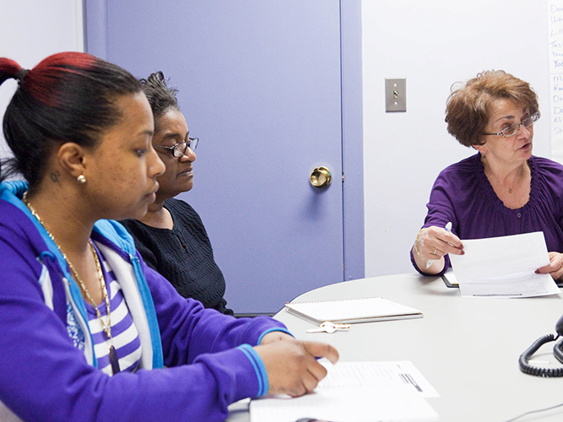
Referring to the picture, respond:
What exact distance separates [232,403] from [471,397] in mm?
342

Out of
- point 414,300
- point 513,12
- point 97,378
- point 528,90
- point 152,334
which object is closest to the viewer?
point 97,378

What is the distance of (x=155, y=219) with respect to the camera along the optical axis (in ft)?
4.70

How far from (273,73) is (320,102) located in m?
0.25

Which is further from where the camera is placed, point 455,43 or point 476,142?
point 455,43

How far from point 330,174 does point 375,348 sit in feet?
5.16

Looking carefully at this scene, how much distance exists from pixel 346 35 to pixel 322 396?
2.03 m

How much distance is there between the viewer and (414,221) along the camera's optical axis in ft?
8.30

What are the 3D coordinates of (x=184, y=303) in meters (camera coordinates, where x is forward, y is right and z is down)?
(1.02, -0.18, 0.18)

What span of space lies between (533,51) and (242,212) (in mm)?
1549

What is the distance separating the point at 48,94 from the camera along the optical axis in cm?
74

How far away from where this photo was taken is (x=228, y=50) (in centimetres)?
249

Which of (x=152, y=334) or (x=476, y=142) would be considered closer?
(x=152, y=334)

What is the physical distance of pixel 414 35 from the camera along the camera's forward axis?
2.48 metres

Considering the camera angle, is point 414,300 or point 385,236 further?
point 385,236

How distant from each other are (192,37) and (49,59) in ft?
5.94

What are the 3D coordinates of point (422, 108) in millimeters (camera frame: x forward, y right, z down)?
(2503, 665, -483)

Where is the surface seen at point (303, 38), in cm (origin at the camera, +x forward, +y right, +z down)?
(247, 10, -80)

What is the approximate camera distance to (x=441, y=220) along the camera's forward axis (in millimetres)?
1775

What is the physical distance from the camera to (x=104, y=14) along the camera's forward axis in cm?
249

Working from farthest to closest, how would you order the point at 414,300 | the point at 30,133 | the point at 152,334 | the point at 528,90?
the point at 528,90, the point at 414,300, the point at 152,334, the point at 30,133

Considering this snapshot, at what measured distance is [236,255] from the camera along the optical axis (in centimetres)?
252

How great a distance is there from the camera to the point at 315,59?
97.7 inches
